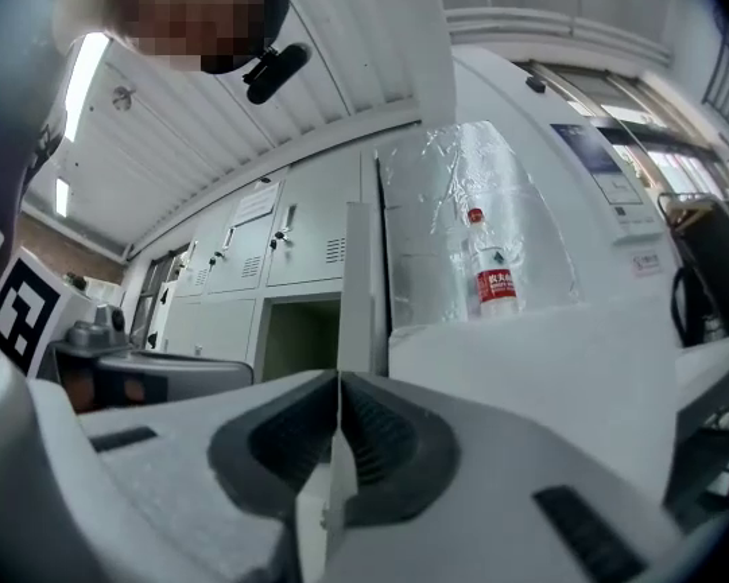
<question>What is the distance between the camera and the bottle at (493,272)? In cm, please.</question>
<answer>Looks like 31.8 cm.</answer>
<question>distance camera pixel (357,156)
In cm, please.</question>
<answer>Maybe 53.9 cm.</answer>
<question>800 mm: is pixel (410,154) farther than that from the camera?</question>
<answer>no</answer>
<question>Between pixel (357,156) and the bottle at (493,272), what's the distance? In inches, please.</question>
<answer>19.5 in or so.</answer>
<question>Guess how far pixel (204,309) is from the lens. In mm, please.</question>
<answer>About 557 mm.</answer>
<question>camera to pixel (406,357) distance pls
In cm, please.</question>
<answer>Close to 27.9 cm.</answer>
